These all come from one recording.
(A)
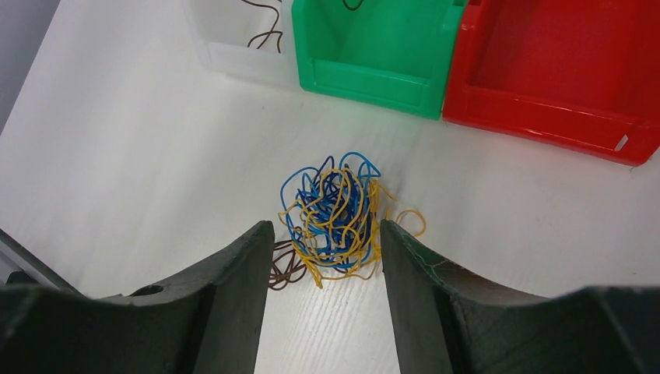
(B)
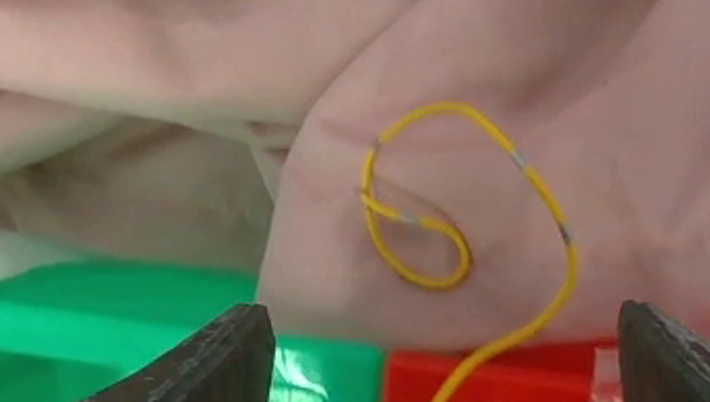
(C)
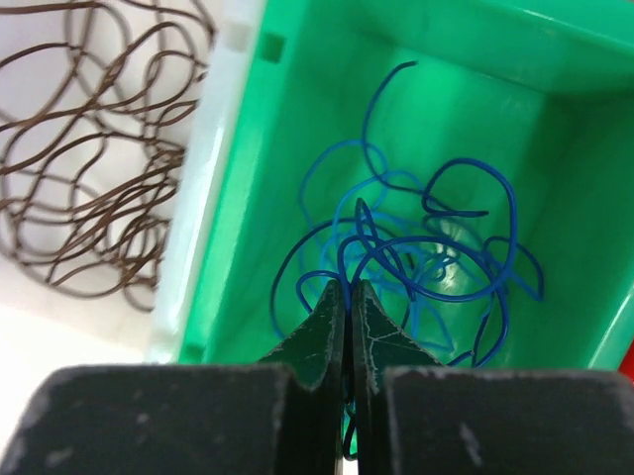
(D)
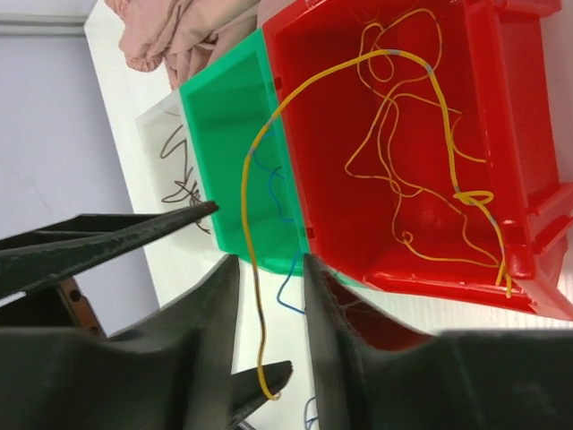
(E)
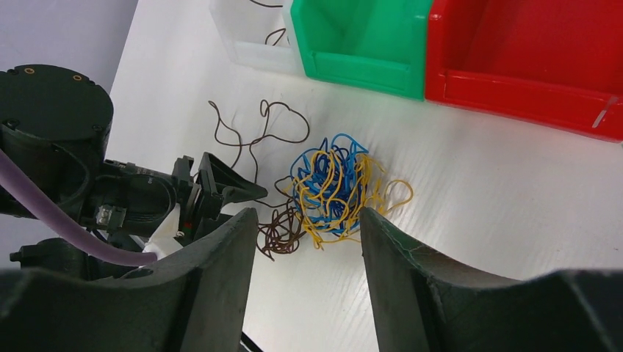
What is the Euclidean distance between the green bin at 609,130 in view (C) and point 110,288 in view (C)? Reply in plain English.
The segment joining the green bin at 609,130 in view (C) and point 110,288 in view (C) has a length of 21.6 centimetres.
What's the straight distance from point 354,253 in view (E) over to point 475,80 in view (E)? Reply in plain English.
Going straight from point 354,253 in view (E) to point 475,80 in view (E) covers 17.5 centimetres.
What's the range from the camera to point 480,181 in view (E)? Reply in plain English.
Looking through the camera, point 480,181 in view (E) is about 24.5 centimetres away.
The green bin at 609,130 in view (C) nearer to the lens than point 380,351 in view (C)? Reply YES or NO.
NO
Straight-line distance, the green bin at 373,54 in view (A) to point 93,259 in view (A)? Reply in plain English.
Point 93,259 in view (A) lies at a distance from the green bin at 373,54 in view (A) of about 38.5 centimetres.
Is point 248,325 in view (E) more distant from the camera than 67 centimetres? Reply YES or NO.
NO
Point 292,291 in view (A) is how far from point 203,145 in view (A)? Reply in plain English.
Point 203,145 in view (A) and point 292,291 in view (A) sit about 18.2 centimetres from each other.
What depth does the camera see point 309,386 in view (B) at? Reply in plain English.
Looking through the camera, point 309,386 in view (B) is about 17.1 centimetres away.
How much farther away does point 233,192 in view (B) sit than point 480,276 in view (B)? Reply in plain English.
Point 233,192 in view (B) is more remote from the camera than point 480,276 in view (B) by 7.3 centimetres.
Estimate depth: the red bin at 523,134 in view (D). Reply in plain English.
From the lens, the red bin at 523,134 in view (D) is about 15.2 centimetres away.
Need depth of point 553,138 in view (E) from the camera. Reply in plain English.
Point 553,138 in view (E) is at a depth of 22.3 centimetres.
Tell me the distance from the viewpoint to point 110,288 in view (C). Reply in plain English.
The distance from the camera to point 110,288 in view (C) is 20.7 centimetres.
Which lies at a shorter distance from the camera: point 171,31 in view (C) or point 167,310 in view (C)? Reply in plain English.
Looking at point 171,31 in view (C) and point 167,310 in view (C), the camera sits closer to point 167,310 in view (C).
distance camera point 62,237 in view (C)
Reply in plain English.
The estimated depth of point 62,237 in view (C) from the camera is 20.8 centimetres.
